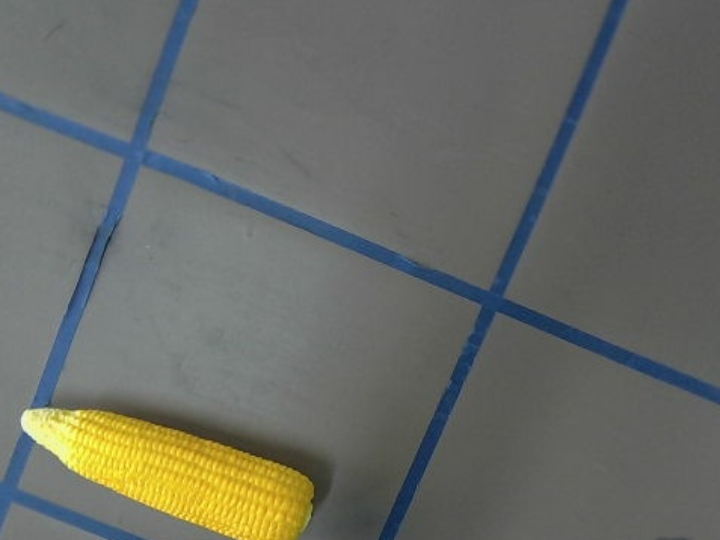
Measured along its longest side, the corn is about 0.18 m.
The corn is roughly 0.05 m across.
